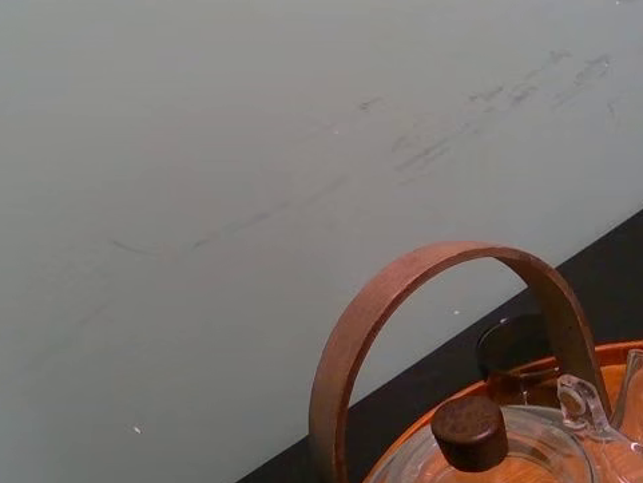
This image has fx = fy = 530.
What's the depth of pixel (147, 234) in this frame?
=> 0.347 meters
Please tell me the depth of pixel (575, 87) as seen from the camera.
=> 0.472 meters
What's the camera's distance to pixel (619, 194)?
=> 0.519 meters
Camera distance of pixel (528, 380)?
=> 0.297 meters
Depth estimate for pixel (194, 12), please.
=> 0.330 meters
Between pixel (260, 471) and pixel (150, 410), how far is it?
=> 0.098 meters
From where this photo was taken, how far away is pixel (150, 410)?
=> 0.371 meters
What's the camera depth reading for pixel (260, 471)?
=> 0.404 meters
